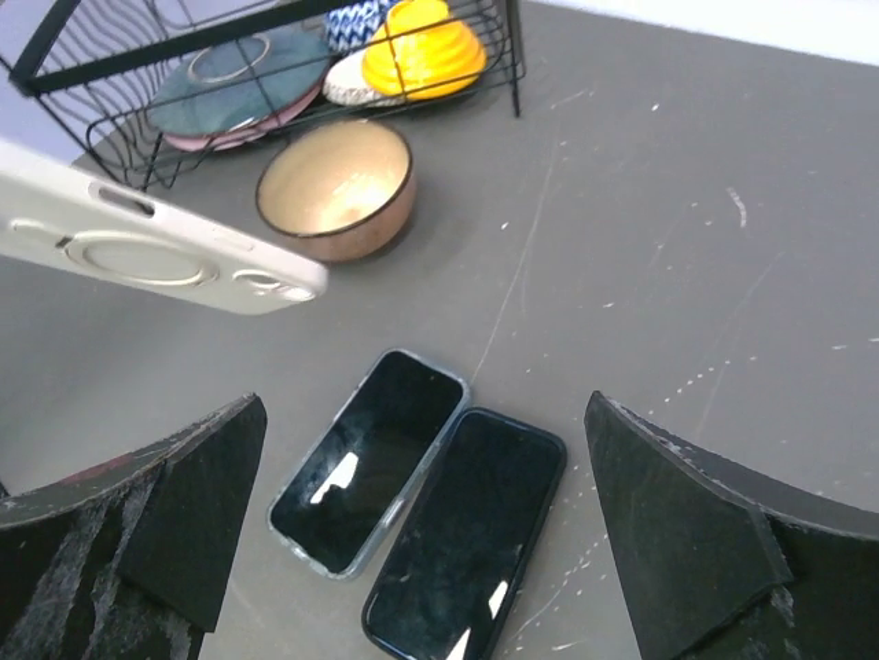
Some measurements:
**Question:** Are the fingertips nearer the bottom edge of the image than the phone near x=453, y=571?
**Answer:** No.

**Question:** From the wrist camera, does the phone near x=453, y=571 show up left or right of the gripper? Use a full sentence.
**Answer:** The phone near x=453, y=571 is positioned to the gripper's right.

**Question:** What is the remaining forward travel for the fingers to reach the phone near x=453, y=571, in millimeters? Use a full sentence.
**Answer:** Looking down the gripper's axis, the fingertips are behind the phone near x=453, y=571 by 13mm.

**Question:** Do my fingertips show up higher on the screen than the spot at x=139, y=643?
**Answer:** Yes.

